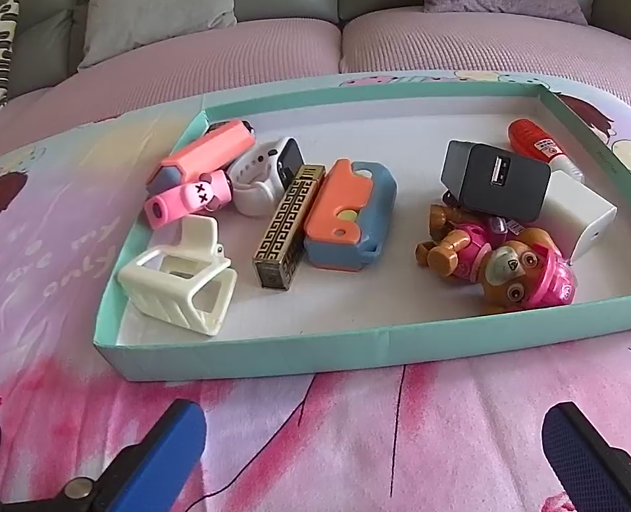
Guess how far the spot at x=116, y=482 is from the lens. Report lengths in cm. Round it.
7 cm.

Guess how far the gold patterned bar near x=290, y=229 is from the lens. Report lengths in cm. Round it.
20 cm.

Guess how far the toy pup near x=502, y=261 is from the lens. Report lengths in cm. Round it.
15 cm.

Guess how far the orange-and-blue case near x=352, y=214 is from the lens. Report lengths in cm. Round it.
20 cm.

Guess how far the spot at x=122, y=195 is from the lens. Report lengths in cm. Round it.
30 cm.

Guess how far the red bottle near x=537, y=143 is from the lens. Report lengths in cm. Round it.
23 cm.

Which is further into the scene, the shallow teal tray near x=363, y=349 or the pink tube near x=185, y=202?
The pink tube.

